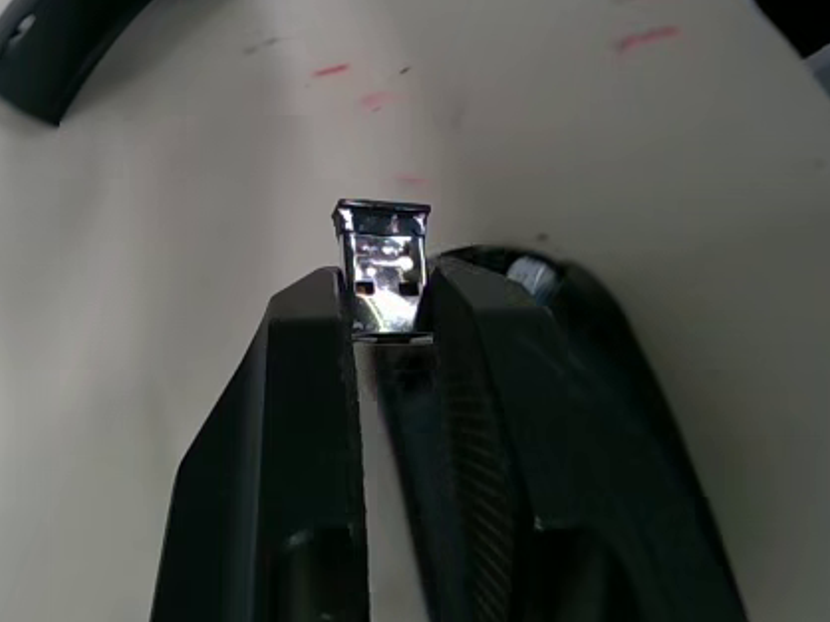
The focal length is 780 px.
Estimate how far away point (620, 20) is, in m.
0.249
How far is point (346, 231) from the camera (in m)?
0.103
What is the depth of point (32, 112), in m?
0.262
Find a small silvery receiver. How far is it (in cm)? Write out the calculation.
Pixel: (382, 267)
Endpoints: (375, 335), (382, 202)
Span in pixels = √((382 - 375)² + (335 - 202)²) = 133 px
Physical span ≈ 1.8 cm
Distance = focal length × physical span / span in pixels = 780 × 1.8 / 133 = 10.6 cm
